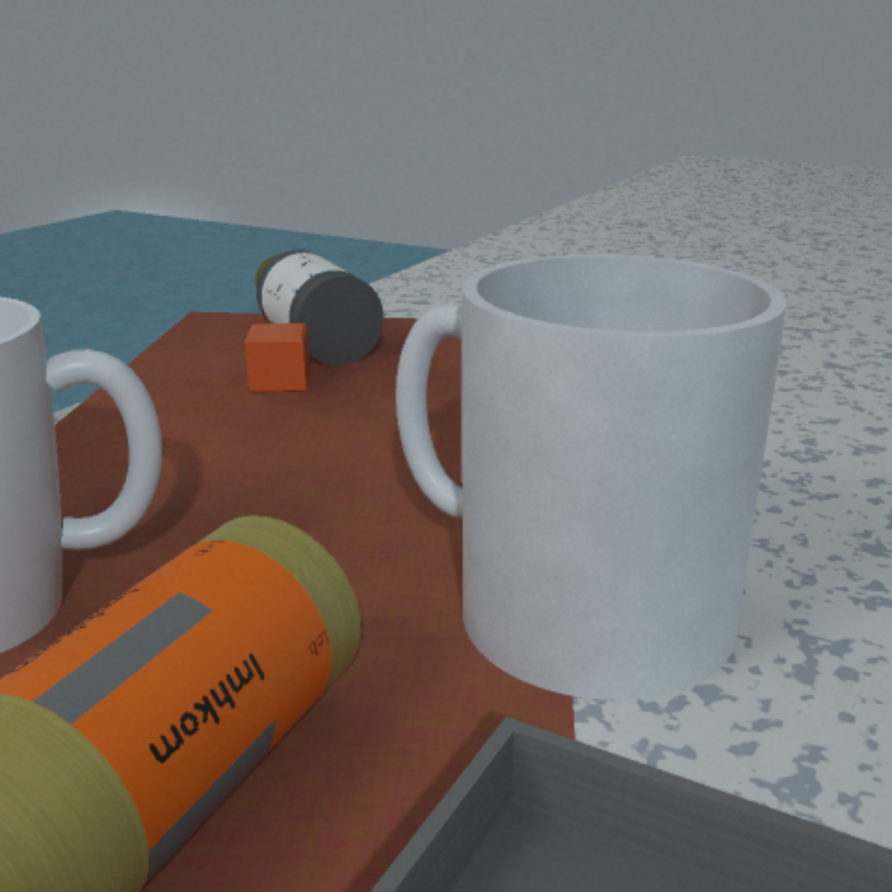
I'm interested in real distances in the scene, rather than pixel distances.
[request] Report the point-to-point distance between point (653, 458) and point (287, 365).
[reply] approximately 282 mm
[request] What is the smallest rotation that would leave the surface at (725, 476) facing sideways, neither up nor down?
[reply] approximately 1°
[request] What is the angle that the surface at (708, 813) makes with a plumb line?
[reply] approximately 0°
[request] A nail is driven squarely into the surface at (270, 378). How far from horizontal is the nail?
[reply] approximately 0°
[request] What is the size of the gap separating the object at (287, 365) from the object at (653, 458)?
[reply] approximately 167 mm
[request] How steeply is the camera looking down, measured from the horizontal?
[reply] approximately 23°
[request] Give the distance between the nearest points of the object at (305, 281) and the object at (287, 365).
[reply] approximately 4 mm
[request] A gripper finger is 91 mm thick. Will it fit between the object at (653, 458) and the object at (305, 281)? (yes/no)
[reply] yes
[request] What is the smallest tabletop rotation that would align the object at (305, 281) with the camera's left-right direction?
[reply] approximately 63°
